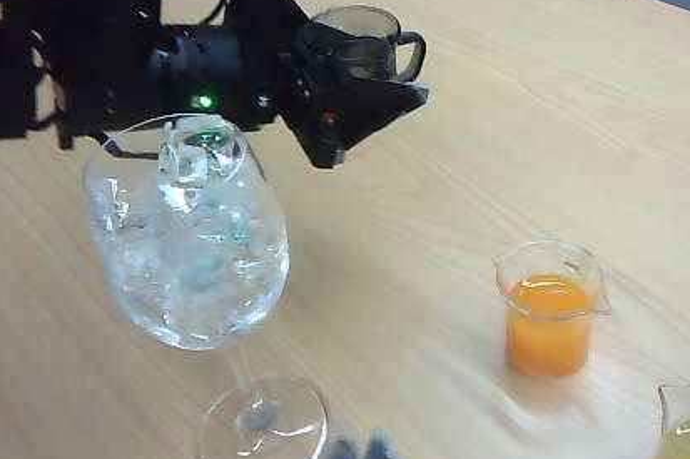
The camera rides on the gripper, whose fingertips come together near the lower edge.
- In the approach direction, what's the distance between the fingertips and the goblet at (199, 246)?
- 0.180 metres.
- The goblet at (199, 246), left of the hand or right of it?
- That's left.
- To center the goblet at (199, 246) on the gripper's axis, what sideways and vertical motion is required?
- The gripper should go 0.090 metres left and 0.109 metres down.
